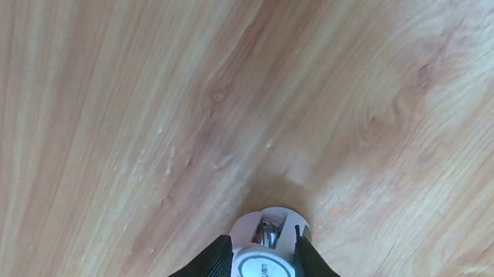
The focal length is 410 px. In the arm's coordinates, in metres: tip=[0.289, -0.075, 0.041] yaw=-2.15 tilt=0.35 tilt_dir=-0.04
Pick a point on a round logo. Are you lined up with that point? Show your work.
Round logo: pixel (263, 272)
Where the gripper would land: (262, 243)
Offset right in the picture ≈ 0.003 m
Offset up in the picture ≈ -0.004 m
Picture right, in the arm's axes = (cos(yaw), sin(yaw)) = (cos(-2.15), sin(-2.15)) = (-0.547, -0.837)
Picture up, in the arm's axes = (-sin(yaw), cos(yaw)) = (0.837, -0.547)
Move = offset right * picture right + offset up * picture up = 0.003 * (-0.547, -0.837) + (-0.004) * (0.837, -0.547) = (-0.005, 0.000) m
New position = tip + move = (0.289, -0.075) + (-0.005, 0.000) = (0.284, -0.075) m
Distance to move = sqrt((-0.005)^2 + 0.000^2) = 0.005 m
Lined up (within 0.02 m)? 0.005 < 0.02, so yes
